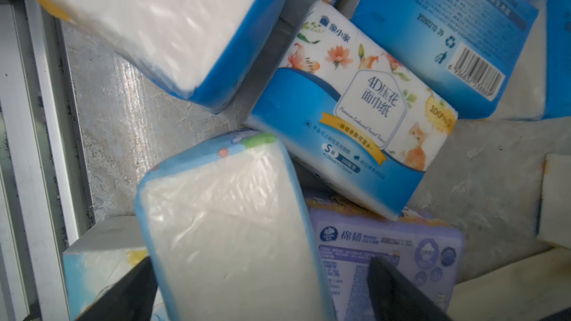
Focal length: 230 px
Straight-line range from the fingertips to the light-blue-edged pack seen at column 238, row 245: 2.9 cm.
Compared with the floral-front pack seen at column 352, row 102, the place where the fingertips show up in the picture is lower.
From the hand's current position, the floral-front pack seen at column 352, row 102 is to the right.
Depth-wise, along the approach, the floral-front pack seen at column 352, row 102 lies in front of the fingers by 8.3 cm.
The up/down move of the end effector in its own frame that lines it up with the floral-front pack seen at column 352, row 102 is 4.0 cm up.
